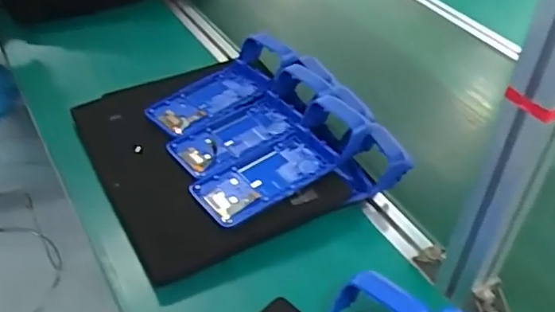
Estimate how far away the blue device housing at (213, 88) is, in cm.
78.7
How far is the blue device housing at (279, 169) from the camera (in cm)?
67.9
